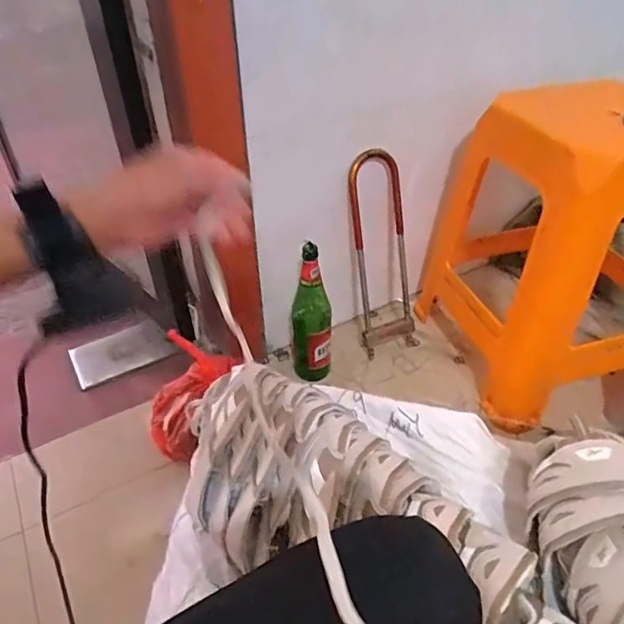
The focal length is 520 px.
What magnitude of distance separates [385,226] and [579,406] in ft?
1.730

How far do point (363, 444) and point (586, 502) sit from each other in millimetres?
251

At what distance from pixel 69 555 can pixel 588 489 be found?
715 millimetres

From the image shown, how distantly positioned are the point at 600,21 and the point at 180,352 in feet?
3.310

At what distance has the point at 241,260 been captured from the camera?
857 mm

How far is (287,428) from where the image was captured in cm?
62.3

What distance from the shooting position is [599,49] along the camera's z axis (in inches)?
40.40

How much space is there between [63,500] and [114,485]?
7.7 cm

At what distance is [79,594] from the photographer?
2.441 feet

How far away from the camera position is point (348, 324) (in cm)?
104.7

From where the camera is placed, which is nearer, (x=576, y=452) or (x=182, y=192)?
(x=182, y=192)

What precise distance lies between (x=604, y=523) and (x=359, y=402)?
0.336 metres

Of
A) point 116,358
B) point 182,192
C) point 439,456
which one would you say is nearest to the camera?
point 182,192

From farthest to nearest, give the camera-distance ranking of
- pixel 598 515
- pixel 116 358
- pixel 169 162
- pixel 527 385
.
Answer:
1. pixel 116 358
2. pixel 527 385
3. pixel 598 515
4. pixel 169 162

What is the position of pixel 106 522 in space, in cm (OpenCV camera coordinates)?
(-31.4, 32.3, 79.8)

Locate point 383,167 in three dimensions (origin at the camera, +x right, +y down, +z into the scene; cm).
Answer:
(12.9, -26.1, 94.0)

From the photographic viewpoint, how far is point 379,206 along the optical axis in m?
1.017

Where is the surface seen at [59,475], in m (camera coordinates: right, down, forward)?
(-0.396, 0.257, 0.817)

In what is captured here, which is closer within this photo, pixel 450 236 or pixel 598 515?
pixel 598 515

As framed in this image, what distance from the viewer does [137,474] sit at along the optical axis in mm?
822

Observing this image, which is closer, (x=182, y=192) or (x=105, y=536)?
(x=182, y=192)

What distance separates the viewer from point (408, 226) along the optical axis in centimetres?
108.4

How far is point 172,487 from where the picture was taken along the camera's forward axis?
815mm
